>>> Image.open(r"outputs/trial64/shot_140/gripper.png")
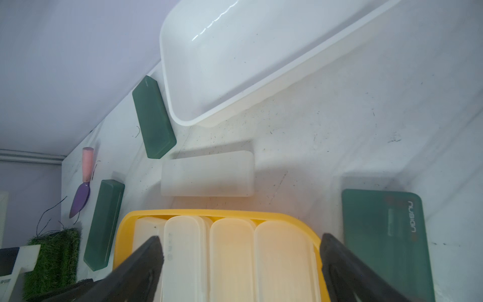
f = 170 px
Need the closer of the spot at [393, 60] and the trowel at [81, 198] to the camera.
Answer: The spot at [393, 60] is closer.
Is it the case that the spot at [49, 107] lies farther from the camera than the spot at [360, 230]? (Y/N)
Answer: Y
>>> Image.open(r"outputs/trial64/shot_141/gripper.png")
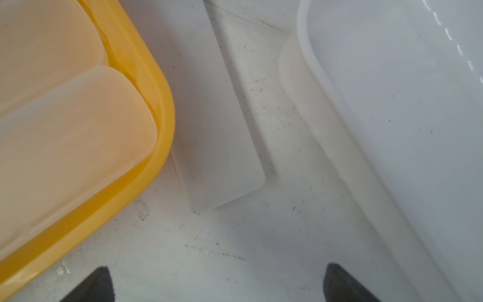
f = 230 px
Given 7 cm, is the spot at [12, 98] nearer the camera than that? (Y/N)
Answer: N
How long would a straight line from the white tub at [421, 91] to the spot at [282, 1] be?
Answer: Around 18.2 cm, point to point.
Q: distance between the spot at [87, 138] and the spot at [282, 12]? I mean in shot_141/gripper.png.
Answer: ~22.5 cm
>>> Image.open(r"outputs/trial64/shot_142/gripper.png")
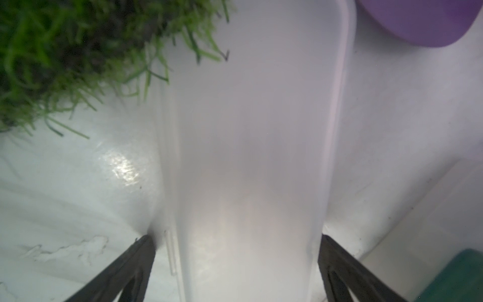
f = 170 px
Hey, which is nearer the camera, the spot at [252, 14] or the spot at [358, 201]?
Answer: The spot at [252, 14].
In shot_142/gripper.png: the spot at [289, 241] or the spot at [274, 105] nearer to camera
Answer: The spot at [274, 105] is the nearer one.
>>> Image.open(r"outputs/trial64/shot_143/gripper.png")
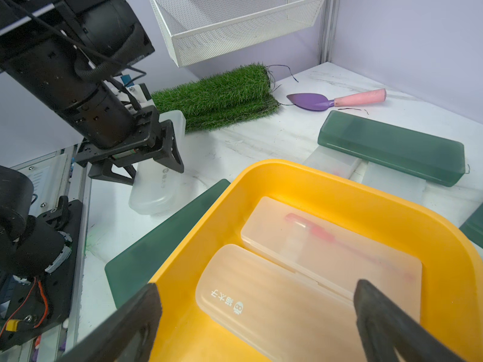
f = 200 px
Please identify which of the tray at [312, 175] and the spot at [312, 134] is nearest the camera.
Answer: It's the tray at [312, 175].
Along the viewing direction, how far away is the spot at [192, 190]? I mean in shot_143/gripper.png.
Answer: 36.9 cm, roughly.
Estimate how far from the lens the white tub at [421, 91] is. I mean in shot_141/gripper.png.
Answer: Somewhere near 28.1 cm.
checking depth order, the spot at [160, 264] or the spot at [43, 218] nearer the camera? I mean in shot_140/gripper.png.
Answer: That would be the spot at [160, 264].
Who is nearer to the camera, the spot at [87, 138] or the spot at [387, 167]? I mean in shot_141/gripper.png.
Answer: The spot at [87, 138] is closest.
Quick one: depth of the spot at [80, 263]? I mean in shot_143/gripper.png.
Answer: Estimated at 31.3 cm.
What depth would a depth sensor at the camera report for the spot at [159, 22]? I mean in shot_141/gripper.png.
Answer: That's 18.4 cm.
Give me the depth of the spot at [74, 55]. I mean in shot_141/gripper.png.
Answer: 15.5 cm from the camera.
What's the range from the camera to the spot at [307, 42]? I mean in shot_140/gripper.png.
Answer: Its depth is about 26.9 cm.
